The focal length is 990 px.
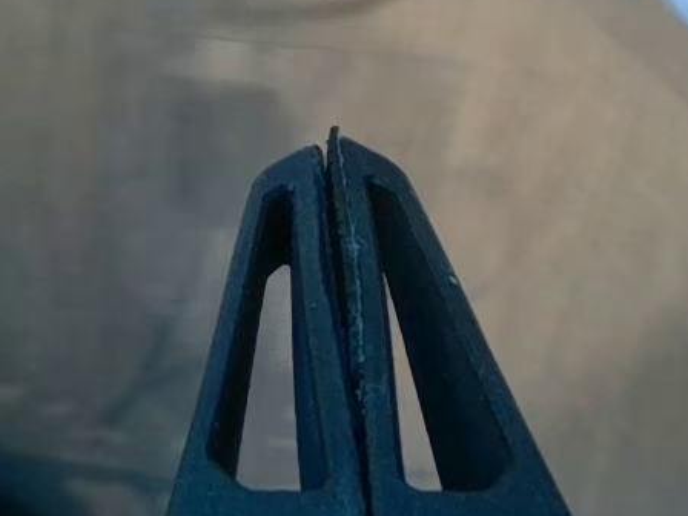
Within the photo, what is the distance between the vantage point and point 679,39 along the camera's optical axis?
0.421 meters

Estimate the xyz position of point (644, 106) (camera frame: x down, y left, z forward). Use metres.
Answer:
(-0.066, -0.127, 0.435)

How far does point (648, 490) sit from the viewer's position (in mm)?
550

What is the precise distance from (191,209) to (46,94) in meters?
0.086

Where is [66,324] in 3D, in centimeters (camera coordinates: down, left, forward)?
(3.4, 14.7, 49.8)

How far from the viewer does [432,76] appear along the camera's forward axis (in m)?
0.426

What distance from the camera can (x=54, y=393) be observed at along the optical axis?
52.1cm

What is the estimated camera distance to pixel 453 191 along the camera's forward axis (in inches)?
17.93

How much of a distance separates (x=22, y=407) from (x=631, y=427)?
32.7cm

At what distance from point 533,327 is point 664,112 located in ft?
0.402

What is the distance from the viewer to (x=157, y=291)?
485 millimetres

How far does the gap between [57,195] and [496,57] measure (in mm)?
214

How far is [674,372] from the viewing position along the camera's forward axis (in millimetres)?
510

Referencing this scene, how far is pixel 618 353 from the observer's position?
504mm

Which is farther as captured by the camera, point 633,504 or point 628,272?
point 633,504

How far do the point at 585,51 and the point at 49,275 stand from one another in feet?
0.906

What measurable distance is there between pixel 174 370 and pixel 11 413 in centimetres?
10.0

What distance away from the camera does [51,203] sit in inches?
18.11

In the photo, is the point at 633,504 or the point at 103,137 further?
the point at 633,504

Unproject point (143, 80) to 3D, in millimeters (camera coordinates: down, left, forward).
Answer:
(-80, 92, 427)
